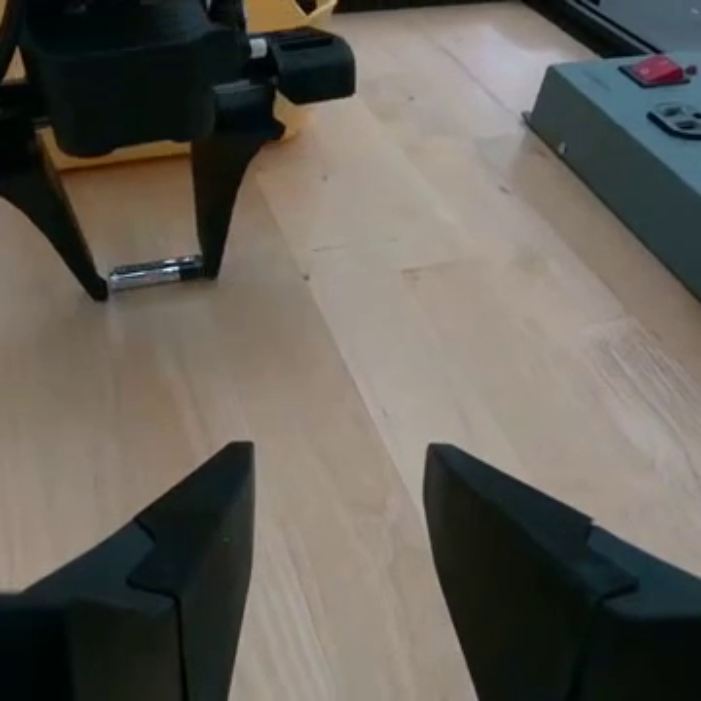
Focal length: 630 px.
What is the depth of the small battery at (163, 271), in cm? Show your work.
Physical size: about 4.3 cm
Endpoints: (107, 280), (202, 265)
Apparent size = sqrt((202 - 107)^2 + (280 - 265)^2) = 96 px
Distance from the camera = focal length * physical size / apparent size = 630 * 4.3 / 96 = 28.2 cm
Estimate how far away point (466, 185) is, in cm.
35.1
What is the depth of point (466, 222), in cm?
32.8
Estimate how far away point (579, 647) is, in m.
0.06
